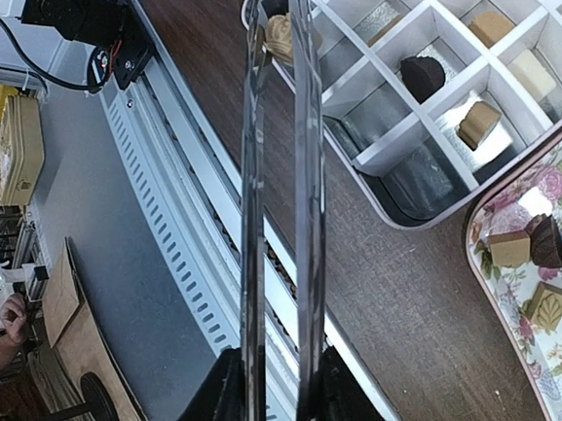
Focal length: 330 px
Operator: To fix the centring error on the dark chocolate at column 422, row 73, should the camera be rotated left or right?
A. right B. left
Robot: A
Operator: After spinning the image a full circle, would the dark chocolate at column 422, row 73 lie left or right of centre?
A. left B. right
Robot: B
